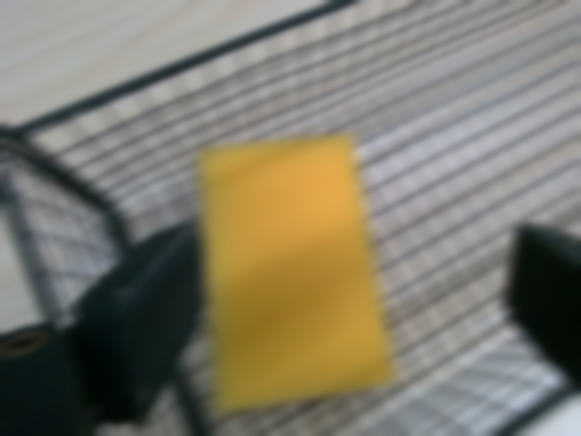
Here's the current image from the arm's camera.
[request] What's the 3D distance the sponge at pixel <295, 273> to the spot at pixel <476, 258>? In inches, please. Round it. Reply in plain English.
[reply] The distance from the sponge at pixel <295, 273> to the spot at pixel <476, 258> is 4 inches.
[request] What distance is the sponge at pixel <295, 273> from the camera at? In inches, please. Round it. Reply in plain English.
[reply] The camera is separated from the sponge at pixel <295, 273> by 6 inches.
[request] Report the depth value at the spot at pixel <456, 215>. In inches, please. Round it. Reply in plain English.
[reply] From the lens, the spot at pixel <456, 215> is about 8 inches away.
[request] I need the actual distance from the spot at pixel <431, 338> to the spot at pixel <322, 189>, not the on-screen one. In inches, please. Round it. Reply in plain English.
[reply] The straight-line distance between the spot at pixel <431, 338> and the spot at pixel <322, 189> is 4 inches.
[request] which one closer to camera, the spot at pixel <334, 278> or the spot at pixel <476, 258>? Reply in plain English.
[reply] Comparing the spot at pixel <334, 278> with the spot at pixel <476, 258>, the nearer to the camera is the spot at pixel <334, 278>.
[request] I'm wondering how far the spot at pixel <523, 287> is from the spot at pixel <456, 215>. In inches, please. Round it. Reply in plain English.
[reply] distance from the spot at pixel <456, 215> to the spot at pixel <523, 287> is roughly 5 inches
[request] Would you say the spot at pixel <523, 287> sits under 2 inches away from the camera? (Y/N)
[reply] N.
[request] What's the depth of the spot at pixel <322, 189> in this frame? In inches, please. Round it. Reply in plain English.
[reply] Seen from the camera, the spot at pixel <322, 189> lies at a depth of 7 inches.
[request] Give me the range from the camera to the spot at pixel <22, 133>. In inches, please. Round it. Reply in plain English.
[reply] Relative to the camera, the spot at pixel <22, 133> sits at a depth of 5 inches.
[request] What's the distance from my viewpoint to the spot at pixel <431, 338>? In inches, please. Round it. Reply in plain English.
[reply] The picture puts the spot at pixel <431, 338> at a depth of 7 inches.
